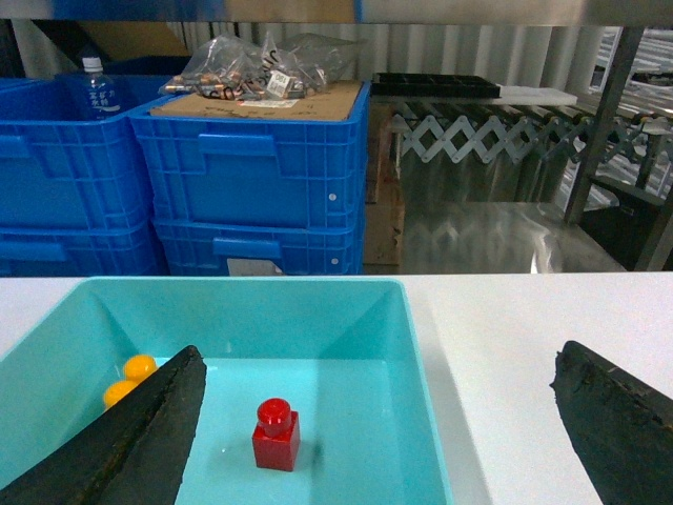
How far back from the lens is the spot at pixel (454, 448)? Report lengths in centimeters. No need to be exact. approx. 36cm
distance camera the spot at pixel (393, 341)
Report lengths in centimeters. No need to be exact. approx. 42cm
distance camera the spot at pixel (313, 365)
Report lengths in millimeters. approx. 446mm
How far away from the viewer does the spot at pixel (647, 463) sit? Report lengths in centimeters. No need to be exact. approx. 7cm
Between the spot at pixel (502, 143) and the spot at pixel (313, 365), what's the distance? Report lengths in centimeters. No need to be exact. approx. 130cm
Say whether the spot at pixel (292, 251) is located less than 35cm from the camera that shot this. no
